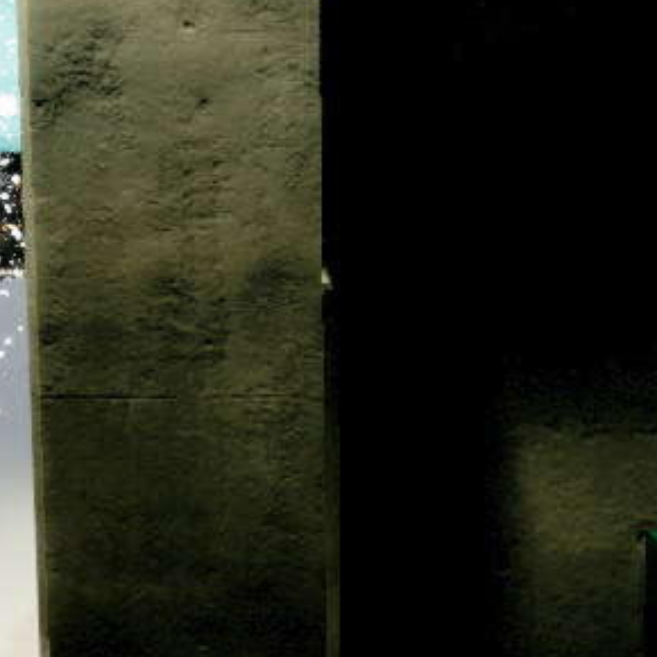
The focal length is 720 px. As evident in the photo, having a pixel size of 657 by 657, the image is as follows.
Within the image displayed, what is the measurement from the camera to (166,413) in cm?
229

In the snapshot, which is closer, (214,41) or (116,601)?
(214,41)

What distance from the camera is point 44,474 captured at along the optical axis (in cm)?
229

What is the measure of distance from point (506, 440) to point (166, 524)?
1.18 metres

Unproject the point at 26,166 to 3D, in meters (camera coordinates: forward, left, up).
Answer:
(2.18, 0.97, 0.51)

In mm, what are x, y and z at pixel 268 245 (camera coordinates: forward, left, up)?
(2236, 201, 263)

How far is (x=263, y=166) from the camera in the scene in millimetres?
2202

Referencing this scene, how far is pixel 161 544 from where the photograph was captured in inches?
92.3

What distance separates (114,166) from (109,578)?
4.34ft

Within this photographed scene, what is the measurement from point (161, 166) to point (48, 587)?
141cm

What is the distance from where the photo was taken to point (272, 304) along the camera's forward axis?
2.26 m

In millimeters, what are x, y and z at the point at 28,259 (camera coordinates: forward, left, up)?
(2229, 971, 224)

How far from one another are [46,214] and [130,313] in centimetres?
41

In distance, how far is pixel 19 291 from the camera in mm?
40499

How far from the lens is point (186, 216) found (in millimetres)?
2208

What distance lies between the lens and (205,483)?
233 cm

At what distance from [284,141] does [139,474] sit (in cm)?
115

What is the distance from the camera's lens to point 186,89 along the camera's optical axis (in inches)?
84.9

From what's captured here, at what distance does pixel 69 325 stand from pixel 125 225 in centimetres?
36
